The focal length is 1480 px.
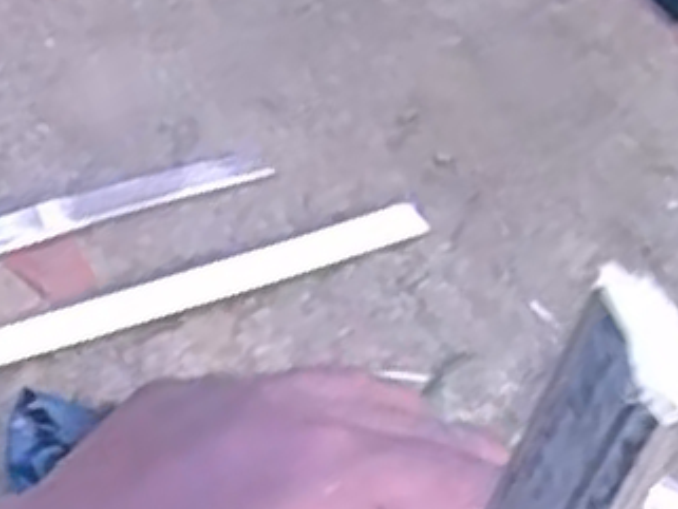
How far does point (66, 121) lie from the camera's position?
126.3 centimetres

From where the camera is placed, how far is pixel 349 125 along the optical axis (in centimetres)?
127.7

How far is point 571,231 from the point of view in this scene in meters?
1.175

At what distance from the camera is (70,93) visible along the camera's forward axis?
1293mm

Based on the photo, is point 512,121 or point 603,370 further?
point 512,121

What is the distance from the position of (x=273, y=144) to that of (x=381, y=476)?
0.922m

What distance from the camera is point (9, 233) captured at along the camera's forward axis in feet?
3.685

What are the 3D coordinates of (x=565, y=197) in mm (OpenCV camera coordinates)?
(180, -46, 1201)

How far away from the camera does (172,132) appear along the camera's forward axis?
1.261 meters

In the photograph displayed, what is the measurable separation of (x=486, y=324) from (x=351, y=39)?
0.368 meters

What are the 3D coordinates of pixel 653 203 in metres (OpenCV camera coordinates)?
(0.251, -0.041, 1.208)

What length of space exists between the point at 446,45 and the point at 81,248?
1.404ft

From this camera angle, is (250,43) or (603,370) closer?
(603,370)

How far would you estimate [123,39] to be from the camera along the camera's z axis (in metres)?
1.352

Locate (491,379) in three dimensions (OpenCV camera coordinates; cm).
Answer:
(10.9, 9.0, 107.3)

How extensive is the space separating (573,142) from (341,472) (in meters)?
0.952

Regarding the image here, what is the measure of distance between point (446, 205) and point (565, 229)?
0.095 m

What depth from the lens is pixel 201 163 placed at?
122.5cm

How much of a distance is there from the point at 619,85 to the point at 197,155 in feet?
1.274

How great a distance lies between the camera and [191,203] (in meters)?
1.185
